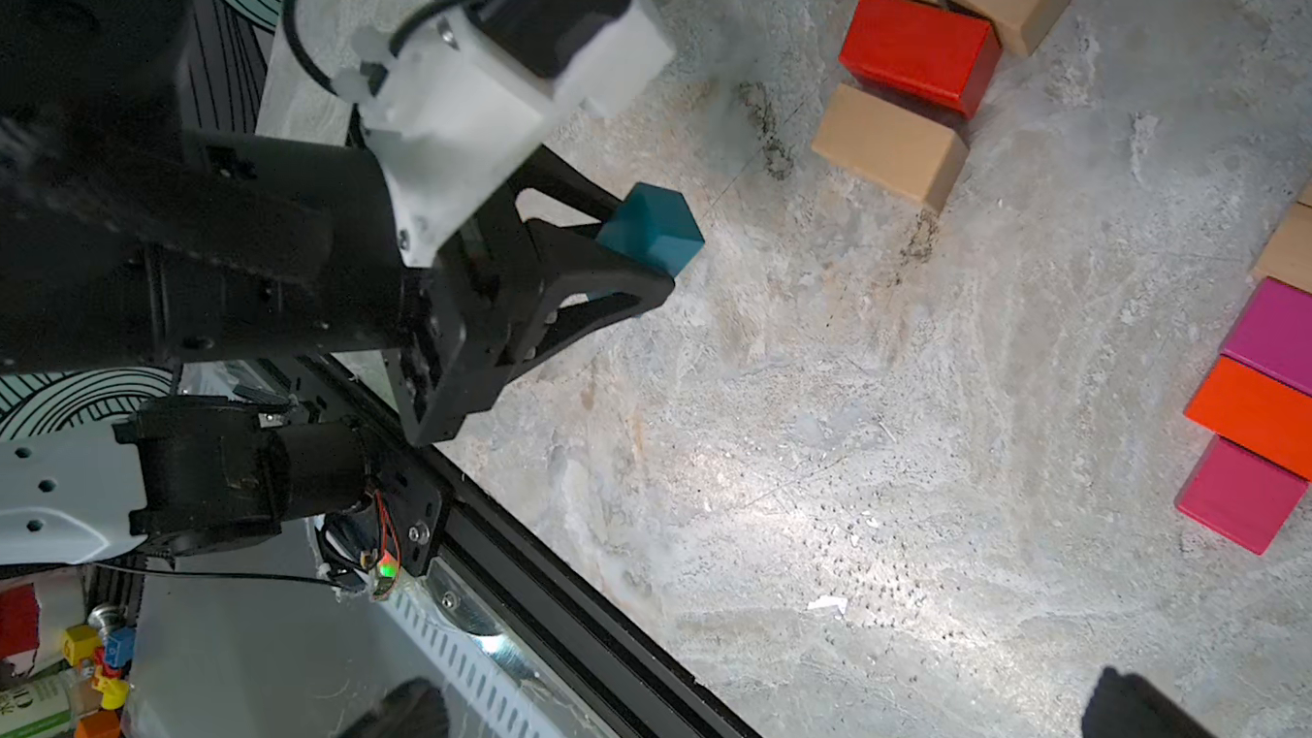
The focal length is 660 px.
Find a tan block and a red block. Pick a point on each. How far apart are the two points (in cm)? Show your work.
Tan block: at (886, 144), depth: about 28.1 cm
Red block: at (917, 49), depth: about 27.8 cm
Difference in the image plane: about 3.8 cm
Depth difference = 28.1 - 27.8 = 0.3 cm
Distance = sqrt(difference in the image plane^2 + depth difference^2) = sqrt(3.8^2 + 0.3^2) = 3.8 cm
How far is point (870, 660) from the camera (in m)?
0.316
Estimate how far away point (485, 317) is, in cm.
21.4
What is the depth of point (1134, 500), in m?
0.266
